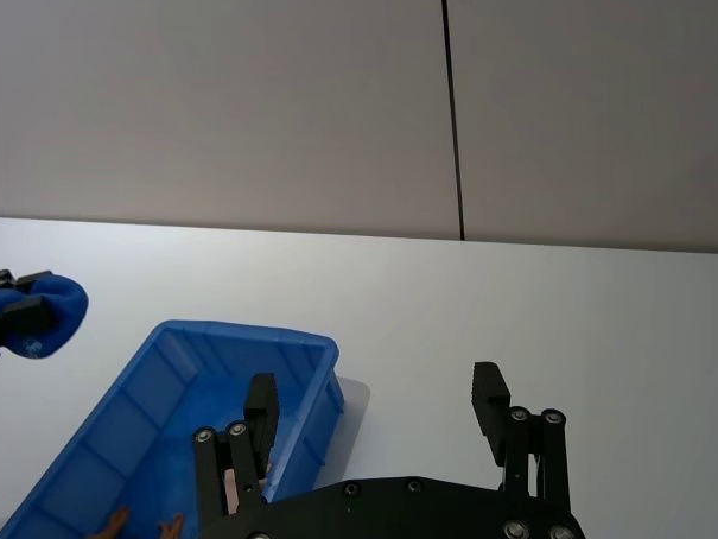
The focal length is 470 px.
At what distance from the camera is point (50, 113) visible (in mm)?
630

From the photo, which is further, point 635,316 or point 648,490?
point 635,316

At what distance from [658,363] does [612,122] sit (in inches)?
8.18

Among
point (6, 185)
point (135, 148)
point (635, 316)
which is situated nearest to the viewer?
point (635, 316)

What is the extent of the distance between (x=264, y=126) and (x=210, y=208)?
17.9cm

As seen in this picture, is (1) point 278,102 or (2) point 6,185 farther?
(2) point 6,185

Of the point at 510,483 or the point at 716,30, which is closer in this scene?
the point at 510,483

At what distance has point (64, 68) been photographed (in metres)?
0.569

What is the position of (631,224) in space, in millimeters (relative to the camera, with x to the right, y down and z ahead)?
(273, -45, 463)

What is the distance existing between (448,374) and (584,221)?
0.220 metres

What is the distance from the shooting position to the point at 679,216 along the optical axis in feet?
1.447

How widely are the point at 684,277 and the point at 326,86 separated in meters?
0.392

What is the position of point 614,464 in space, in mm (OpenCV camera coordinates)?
(179, 137, 327)

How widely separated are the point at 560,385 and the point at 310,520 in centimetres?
32.8

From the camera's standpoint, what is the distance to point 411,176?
1.681 ft

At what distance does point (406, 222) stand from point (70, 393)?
41.1cm

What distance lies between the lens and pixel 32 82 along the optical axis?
0.601 m

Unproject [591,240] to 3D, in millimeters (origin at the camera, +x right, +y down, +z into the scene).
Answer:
(246, -31, 491)

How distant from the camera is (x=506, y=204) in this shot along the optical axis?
1.628 ft

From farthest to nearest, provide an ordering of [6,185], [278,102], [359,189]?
[6,185] > [359,189] > [278,102]

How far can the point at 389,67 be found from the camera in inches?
17.20

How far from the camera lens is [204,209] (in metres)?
0.664

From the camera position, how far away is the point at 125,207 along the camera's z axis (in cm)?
71.8
